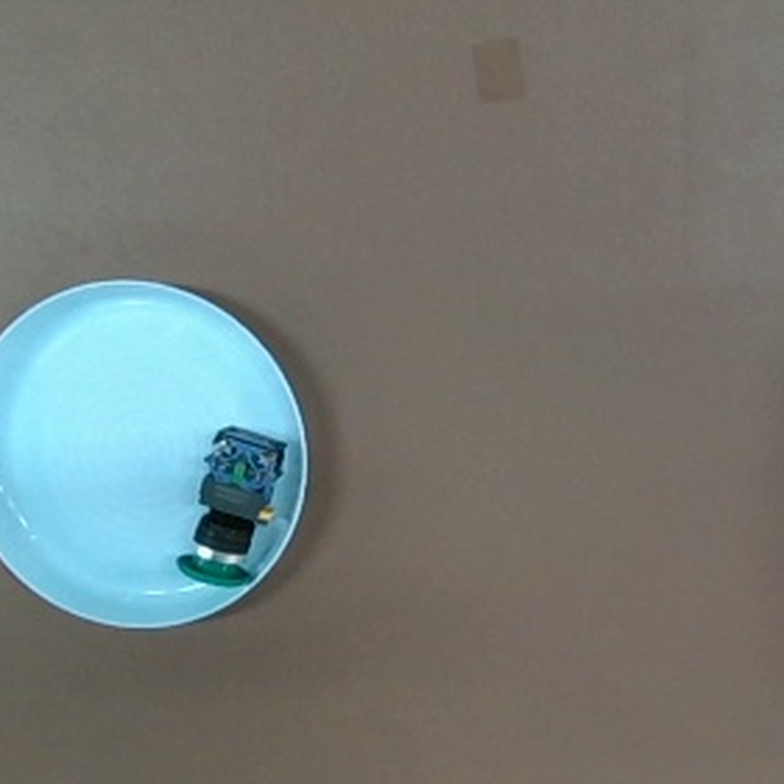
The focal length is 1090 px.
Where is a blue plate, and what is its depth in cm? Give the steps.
Position in the image: (101, 397)
Opposite edges: (15, 573), (252, 336)
Size in pixels = √((252 - 15)² + (573 - 336)²) = 335 px
Physical size ≈ 18.4 cm
Distance from the camera = focal length · physical size / size in pixels = 1090 · 18.4 / 335 = 59.9 cm
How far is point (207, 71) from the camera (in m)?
0.557
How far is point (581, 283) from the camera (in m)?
0.562
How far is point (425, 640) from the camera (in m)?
0.591
